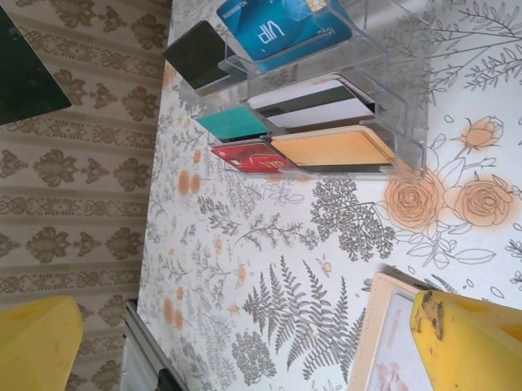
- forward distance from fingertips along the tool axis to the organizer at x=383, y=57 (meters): 0.192
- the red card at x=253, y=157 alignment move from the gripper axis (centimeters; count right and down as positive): [+1.1, +4.3]
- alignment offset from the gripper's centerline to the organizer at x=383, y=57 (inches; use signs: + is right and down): [+4.1, -1.8]
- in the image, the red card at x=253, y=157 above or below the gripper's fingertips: above
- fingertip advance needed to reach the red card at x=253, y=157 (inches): 8.7
